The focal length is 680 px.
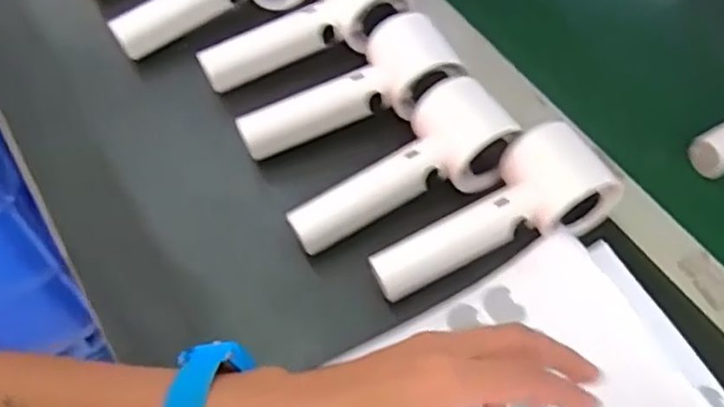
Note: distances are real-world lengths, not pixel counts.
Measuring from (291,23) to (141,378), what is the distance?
27.7 centimetres

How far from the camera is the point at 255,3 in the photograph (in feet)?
1.808

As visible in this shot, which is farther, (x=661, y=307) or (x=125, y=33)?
(x=125, y=33)

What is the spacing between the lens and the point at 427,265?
1.353 ft

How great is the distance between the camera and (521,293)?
1.346ft

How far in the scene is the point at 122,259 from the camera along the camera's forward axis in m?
0.491

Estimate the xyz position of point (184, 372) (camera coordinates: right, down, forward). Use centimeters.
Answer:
(-8.1, 7.8, 32.4)

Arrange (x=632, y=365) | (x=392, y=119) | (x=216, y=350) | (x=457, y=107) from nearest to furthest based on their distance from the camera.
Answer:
(x=216, y=350)
(x=632, y=365)
(x=457, y=107)
(x=392, y=119)

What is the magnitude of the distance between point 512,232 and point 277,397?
18.3cm

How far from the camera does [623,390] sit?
0.378 m

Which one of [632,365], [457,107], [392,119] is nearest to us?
[632,365]

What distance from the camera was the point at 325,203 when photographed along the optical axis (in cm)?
42.3

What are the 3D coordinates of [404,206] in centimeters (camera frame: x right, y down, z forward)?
(2.8, 0.2, 44.1)

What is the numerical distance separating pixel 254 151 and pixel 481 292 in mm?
178

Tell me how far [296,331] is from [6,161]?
0.977 feet

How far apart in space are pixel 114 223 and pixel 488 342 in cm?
31.5

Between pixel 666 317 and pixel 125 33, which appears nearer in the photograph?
pixel 666 317

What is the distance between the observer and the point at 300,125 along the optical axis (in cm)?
46.4

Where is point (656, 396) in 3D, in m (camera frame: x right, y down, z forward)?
(0.164, 0.107, 0.373)

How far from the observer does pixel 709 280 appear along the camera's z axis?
41.9 centimetres

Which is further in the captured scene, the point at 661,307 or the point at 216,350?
the point at 661,307

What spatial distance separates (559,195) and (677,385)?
0.409 ft

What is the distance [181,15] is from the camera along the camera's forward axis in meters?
0.529
